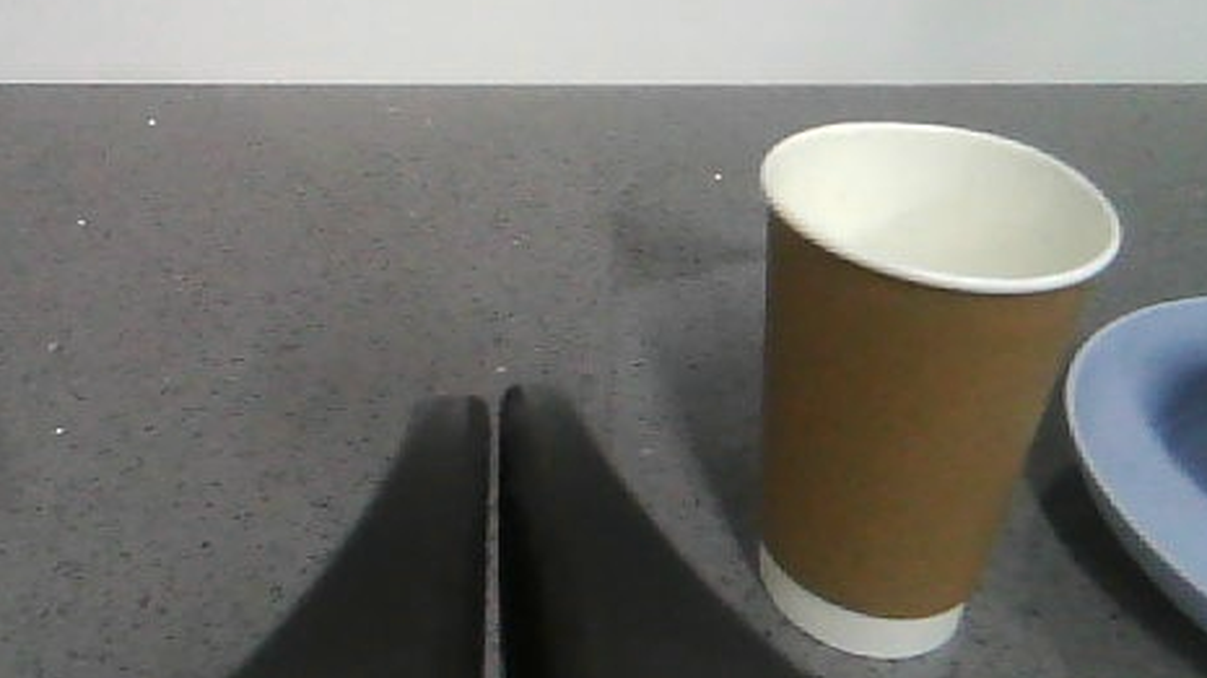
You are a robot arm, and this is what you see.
A person stands in front of the camera, facing it. Which of their hands, right or left, is nearer to the brown paper cup? Answer in JSON.
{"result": "left"}
If this photo were rotated 360 degrees, which side would the brown paper cup be on, left or right? Answer in JSON.
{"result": "right"}
